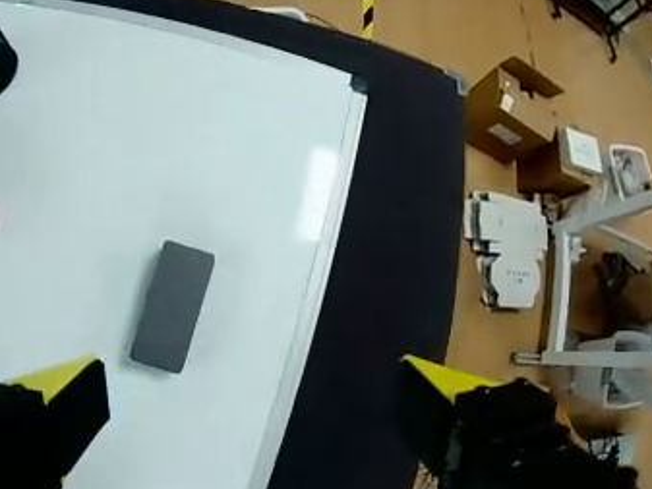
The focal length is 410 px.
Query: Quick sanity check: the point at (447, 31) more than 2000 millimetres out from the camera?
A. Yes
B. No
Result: B
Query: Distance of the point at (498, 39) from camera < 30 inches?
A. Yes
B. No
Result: B
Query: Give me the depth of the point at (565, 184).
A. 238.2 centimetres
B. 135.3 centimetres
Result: B
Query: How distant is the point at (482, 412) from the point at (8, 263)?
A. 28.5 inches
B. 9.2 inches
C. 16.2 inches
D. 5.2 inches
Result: C
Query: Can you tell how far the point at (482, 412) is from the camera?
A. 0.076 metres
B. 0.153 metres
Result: A
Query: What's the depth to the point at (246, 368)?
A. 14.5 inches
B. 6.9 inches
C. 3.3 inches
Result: A
